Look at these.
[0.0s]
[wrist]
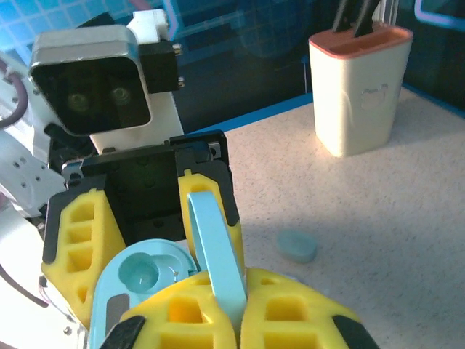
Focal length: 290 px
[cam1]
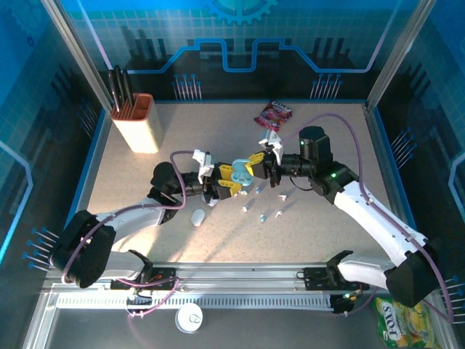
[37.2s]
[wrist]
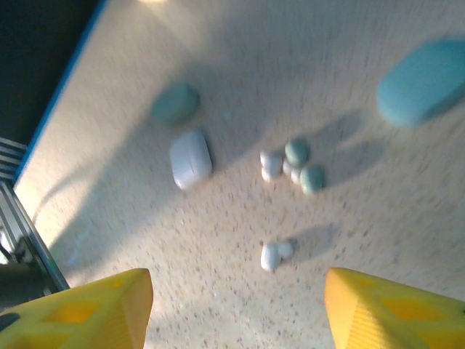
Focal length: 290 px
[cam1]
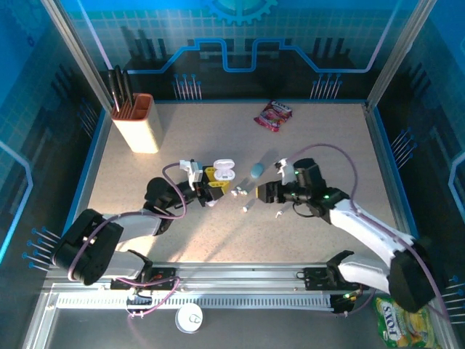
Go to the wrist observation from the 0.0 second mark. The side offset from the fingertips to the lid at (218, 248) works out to 0.005 metres to the left.
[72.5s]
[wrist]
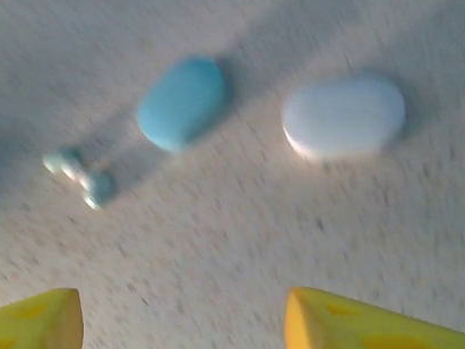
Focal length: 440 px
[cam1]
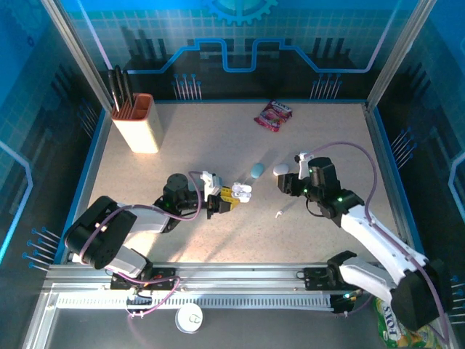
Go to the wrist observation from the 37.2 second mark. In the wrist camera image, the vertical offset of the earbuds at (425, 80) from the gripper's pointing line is 0.049 metres up.
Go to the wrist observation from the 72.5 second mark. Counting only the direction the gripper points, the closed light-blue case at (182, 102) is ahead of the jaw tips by 0.174 metres.
